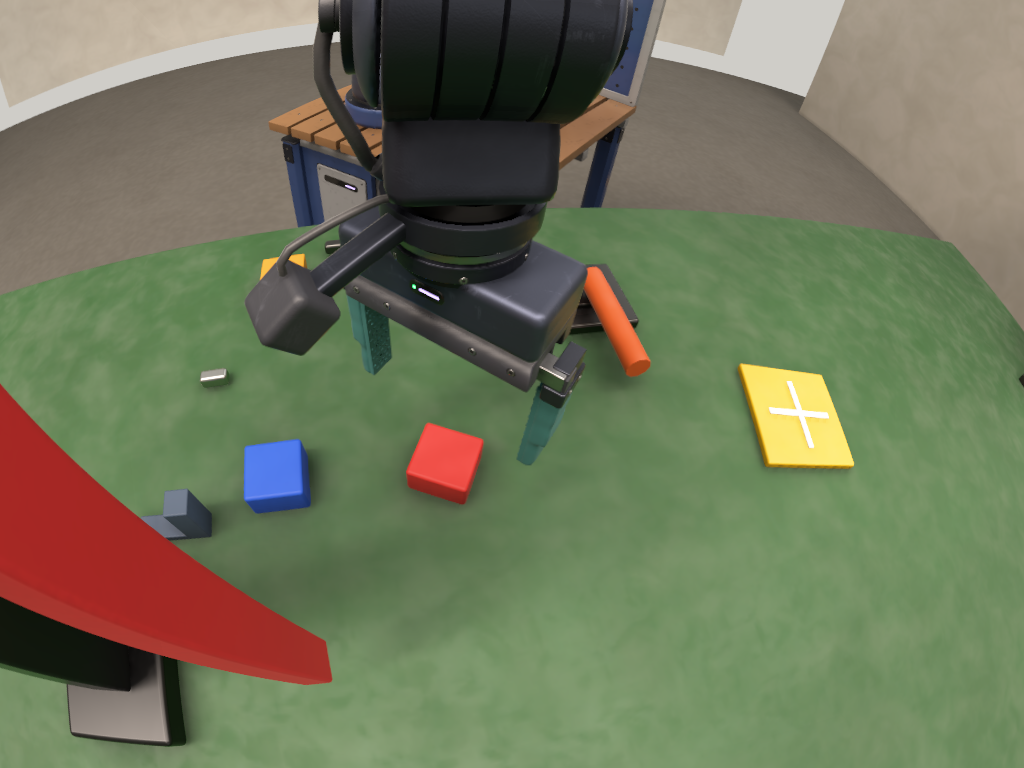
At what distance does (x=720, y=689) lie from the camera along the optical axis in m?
0.31

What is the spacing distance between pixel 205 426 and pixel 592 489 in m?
0.36

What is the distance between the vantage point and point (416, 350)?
47.7 cm

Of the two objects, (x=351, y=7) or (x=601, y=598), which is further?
(x=601, y=598)

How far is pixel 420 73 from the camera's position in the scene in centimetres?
11.3

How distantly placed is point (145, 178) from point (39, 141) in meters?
2.30

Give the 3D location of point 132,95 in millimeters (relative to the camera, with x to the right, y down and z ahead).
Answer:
(-3463, -2633, 2947)

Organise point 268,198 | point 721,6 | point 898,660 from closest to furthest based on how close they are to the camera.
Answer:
point 898,660, point 268,198, point 721,6

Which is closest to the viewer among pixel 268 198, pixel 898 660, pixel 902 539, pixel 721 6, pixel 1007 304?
pixel 898 660

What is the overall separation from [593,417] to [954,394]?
2.181 ft

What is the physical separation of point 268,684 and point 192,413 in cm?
25.8

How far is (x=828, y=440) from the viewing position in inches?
18.30

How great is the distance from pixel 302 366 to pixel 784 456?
0.49 metres

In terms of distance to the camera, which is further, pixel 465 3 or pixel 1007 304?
pixel 1007 304

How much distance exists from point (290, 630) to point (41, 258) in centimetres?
286.1

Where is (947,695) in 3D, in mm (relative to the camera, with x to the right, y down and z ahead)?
(465, 332, 294)

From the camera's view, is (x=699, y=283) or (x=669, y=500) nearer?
(x=669, y=500)

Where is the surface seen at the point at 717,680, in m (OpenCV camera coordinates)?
(0.164, 0.237, 0.317)

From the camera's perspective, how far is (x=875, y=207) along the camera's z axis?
3.17 m

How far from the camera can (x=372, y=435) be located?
1.357 ft

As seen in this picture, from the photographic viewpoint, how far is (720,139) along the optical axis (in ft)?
10.56

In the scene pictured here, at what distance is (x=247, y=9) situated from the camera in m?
3.91

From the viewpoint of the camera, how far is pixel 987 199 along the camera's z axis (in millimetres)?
2608
